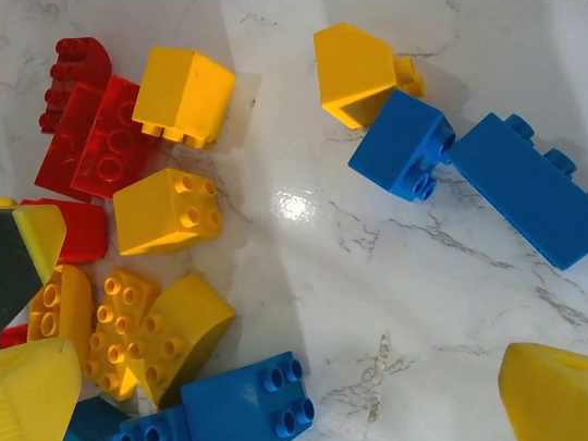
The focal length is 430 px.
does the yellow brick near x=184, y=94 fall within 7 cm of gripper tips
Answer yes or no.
No.
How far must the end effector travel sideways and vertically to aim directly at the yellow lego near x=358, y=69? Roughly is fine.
Right: 2 cm; up: 5 cm.
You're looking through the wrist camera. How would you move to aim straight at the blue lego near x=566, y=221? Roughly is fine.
Right: 8 cm; up: 2 cm.
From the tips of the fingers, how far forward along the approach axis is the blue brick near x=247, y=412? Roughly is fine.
~4 cm.
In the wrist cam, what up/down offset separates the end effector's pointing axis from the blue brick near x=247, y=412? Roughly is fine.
Down: 7 cm.
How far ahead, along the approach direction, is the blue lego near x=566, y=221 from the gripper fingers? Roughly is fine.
~4 cm.
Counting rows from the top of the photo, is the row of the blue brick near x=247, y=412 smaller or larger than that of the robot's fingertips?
Larger.
